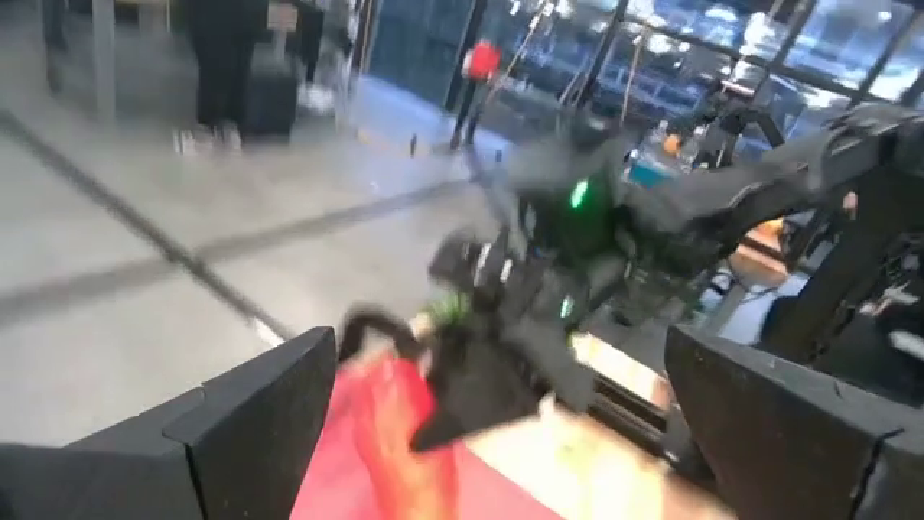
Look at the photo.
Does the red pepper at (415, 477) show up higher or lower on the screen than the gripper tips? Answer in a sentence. In the picture, the red pepper at (415, 477) appears lower than the gripper tips.
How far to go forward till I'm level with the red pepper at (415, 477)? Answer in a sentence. The axial distance from the jaws to the red pepper at (415, 477) is 13.4 centimeters.
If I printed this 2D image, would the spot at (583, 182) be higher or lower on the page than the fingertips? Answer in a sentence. In the 2D image, the spot at (583, 182) appears higher than the fingertips.
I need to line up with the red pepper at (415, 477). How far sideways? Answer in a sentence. Compared with the fingertips, the red pepper at (415, 477) sits off to the side by 4.2 centimeters left.
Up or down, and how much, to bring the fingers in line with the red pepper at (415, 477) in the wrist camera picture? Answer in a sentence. Viewed through the wrist-mounted camera, the red pepper at (415, 477) is displaced vertically from the gripper's boresight by 17.1 centimeters down.
